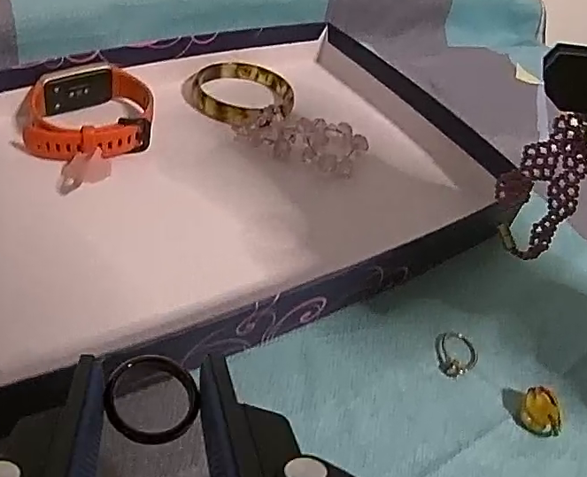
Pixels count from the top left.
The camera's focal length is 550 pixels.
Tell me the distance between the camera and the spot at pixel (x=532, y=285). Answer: 26.3 centimeters.
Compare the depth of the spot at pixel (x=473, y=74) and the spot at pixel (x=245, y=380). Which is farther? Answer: The spot at pixel (x=473, y=74).
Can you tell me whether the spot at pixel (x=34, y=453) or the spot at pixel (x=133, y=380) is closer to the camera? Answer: The spot at pixel (x=34, y=453).
